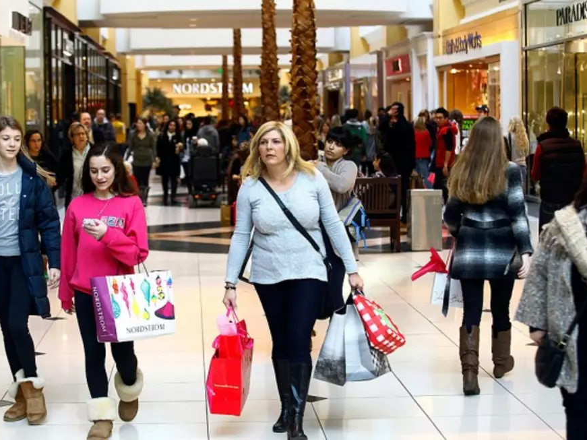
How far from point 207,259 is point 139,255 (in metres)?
7.69

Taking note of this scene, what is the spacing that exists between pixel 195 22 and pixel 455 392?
75.6 ft

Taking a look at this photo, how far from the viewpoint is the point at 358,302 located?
574 centimetres

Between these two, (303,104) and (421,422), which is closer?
(421,422)

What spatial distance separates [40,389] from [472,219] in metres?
2.60

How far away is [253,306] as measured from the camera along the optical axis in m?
9.91

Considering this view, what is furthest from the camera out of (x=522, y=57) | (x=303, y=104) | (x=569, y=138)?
(x=522, y=57)

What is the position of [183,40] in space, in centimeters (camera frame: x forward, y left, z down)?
(3992, 375, -612)

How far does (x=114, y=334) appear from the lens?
552cm

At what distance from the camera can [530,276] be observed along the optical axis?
175 inches

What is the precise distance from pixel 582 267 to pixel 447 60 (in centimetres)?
2302

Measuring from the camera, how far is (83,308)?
5.70 metres

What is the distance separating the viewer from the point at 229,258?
19.0 ft

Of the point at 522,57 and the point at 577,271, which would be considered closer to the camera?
the point at 577,271

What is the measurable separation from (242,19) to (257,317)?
19575mm

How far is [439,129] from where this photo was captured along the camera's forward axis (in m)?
17.9

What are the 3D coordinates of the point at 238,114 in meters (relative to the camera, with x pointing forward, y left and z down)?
(29.85, 1.41, -2.68)

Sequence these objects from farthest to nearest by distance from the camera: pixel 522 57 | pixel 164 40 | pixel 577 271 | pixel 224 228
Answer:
pixel 164 40 > pixel 522 57 > pixel 224 228 > pixel 577 271

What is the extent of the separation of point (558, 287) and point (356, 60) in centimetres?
3596

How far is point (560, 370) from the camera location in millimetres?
4218

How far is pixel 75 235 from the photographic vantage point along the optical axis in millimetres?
5781

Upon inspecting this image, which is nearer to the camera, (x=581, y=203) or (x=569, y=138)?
(x=581, y=203)

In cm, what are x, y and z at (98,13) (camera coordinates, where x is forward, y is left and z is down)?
(2670, 445, -471)
